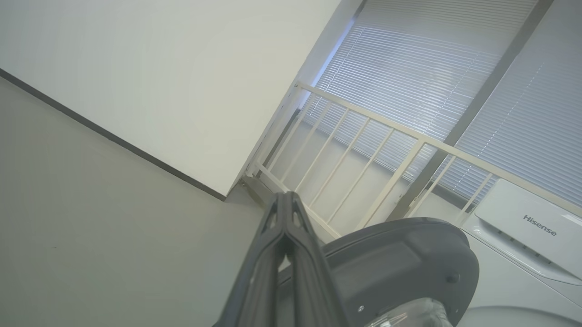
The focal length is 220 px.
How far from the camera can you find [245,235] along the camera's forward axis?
1.155 metres
